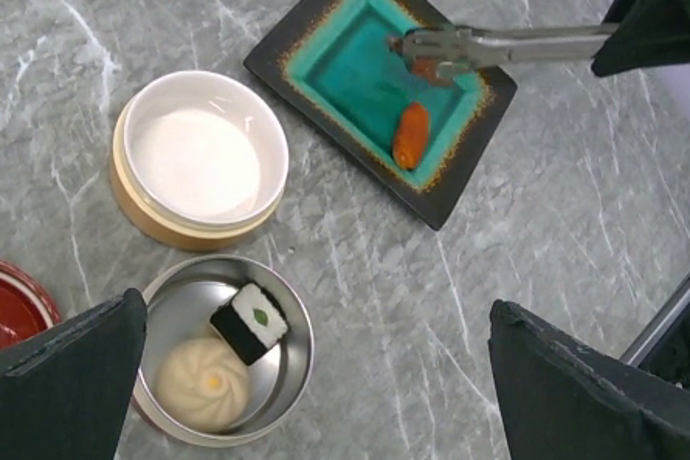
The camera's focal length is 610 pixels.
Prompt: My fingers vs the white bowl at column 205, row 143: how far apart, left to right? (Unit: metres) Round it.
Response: 0.09 m left, roughly.

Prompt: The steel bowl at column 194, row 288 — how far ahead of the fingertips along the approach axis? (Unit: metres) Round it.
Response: 0.15 m forward.

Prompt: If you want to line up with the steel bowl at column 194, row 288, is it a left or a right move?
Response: That's left.

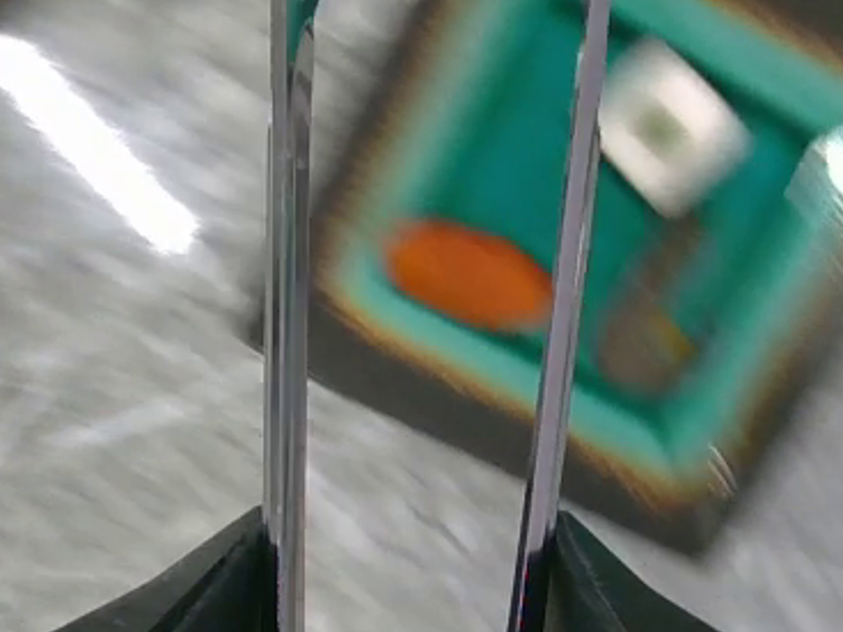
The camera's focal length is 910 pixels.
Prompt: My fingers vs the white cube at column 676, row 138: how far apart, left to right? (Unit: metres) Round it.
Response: 0.08 m right, roughly.

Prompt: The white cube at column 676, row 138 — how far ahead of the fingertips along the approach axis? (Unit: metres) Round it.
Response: 0.19 m forward.

